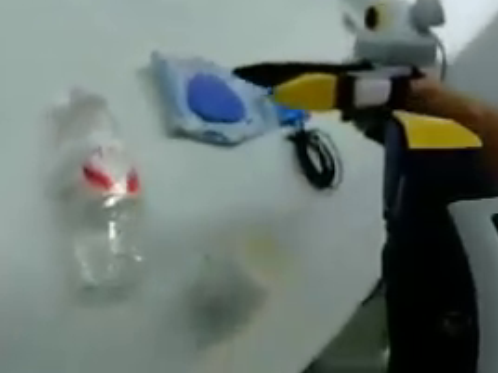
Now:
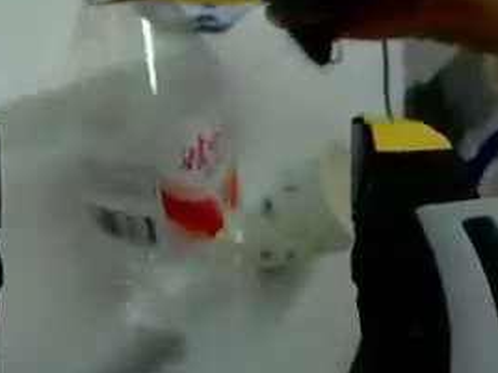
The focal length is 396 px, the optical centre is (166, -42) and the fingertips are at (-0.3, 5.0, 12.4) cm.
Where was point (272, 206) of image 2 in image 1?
[209, 259]
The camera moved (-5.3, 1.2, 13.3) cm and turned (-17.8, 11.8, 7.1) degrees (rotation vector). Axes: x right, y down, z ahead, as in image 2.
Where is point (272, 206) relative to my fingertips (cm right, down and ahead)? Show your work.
Same point in image 1: (209, 259)
Lens distortion: too large to triangulate
Estimated depth ≈ 19.7 cm
Right of the camera ≈ 6.3 cm
Down from the camera ≈ 14.9 cm
From the fingertips = (right, down, depth) − fingertips = (6.3, 14.9, 19.7) − (-0.3, 5.0, 12.4) = (6.6, 9.9, 7.3) cm
Would closing now pinch that exact spot? no
